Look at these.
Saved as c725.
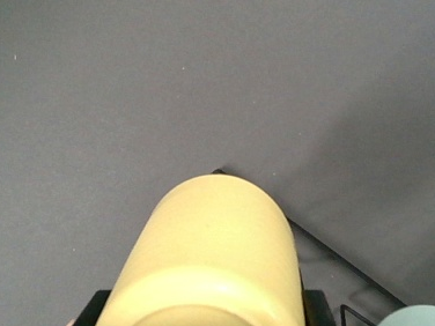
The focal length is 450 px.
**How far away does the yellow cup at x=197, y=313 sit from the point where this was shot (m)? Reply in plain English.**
The camera sees the yellow cup at x=197, y=313 at a depth of 0.120 metres.

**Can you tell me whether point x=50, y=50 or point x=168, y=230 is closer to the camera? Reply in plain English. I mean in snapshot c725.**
Of point x=50, y=50 and point x=168, y=230, the one in front from the camera's view is point x=168, y=230.

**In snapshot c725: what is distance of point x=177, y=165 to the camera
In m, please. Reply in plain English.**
The estimated depth of point x=177, y=165 from the camera is 0.357 metres.

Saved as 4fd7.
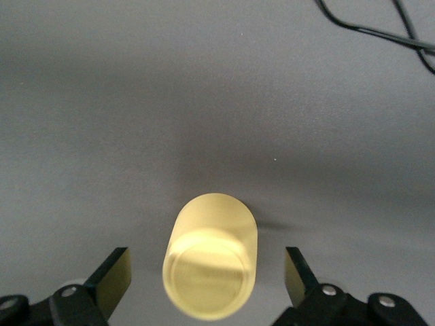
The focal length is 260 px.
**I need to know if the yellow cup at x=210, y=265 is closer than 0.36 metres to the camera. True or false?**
True.

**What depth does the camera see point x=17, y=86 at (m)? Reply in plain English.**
The depth of point x=17, y=86 is 0.243 metres.

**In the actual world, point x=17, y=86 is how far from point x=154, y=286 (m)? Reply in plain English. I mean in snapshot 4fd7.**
Point x=17, y=86 and point x=154, y=286 sit about 0.227 metres from each other.

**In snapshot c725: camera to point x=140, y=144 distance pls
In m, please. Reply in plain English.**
Measured from the camera, point x=140, y=144 is 0.358 metres away.

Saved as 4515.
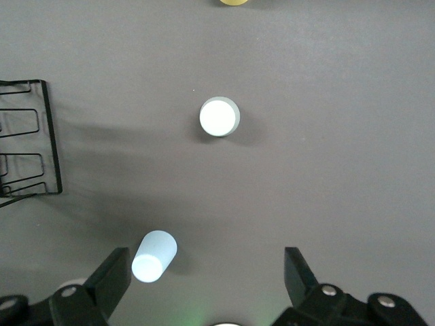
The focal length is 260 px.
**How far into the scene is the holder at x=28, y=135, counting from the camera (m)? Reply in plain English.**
From where the picture was taken, the holder at x=28, y=135 is about 0.522 metres away.

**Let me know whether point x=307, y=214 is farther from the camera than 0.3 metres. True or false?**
True.

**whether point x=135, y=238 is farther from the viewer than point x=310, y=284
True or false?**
True.

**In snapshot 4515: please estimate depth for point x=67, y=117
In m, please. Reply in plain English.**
The distance between the lens and point x=67, y=117 is 0.513 metres.

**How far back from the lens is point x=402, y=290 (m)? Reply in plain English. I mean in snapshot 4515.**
From where the picture was taken, point x=402, y=290 is about 0.554 metres away.

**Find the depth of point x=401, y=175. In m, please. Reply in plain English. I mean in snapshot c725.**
The distance between the lens and point x=401, y=175 is 0.339 metres.

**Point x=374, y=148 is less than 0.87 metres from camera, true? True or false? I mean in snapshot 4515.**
True.

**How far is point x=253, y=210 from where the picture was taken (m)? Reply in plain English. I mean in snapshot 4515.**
Point x=253, y=210 sits 0.533 metres from the camera.

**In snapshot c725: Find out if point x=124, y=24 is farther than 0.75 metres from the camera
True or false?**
False.

